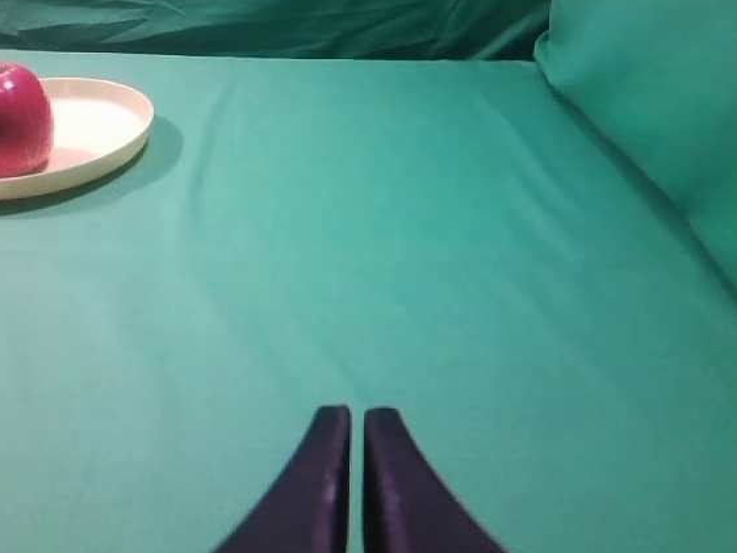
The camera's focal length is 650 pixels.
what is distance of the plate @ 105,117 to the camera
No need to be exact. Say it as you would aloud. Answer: Fifty-four centimetres
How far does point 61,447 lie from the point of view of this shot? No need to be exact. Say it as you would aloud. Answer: Twenty-eight centimetres
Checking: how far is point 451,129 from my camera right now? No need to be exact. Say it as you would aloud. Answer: Fifty-four centimetres
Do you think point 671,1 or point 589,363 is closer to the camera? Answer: Point 589,363
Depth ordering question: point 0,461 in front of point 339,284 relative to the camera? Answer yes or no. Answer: Yes
